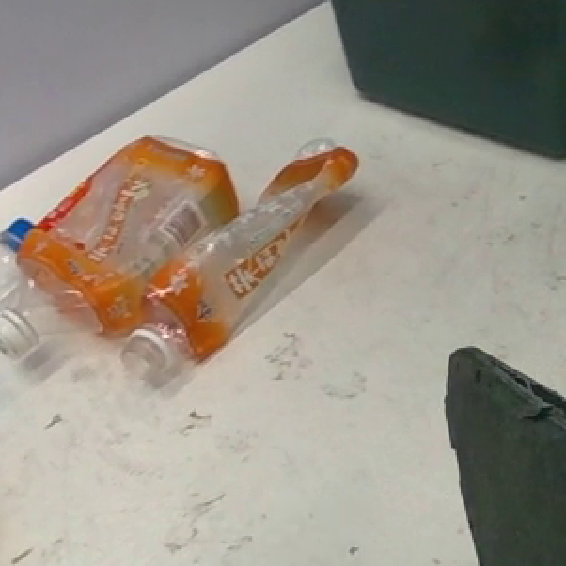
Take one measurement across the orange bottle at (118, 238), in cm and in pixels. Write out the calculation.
Real span ≈ 14.4 cm
Edge pixels: (64, 300), (199, 149)
Span in pixels = √((199 - 64)² + (300 - 149)²) = 203 px
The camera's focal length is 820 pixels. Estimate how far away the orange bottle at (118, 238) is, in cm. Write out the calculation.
Distance from the camera = focal length × real span / span in pixels = 820 × 14.4 / 203 = 58.2 cm
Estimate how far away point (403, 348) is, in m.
0.49
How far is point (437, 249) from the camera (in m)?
0.54
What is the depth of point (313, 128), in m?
0.68
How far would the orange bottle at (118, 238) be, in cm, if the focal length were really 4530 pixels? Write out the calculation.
Distance from the camera = focal length × real span / span in pixels = 4530 × 14.4 / 203 = 321.3 cm
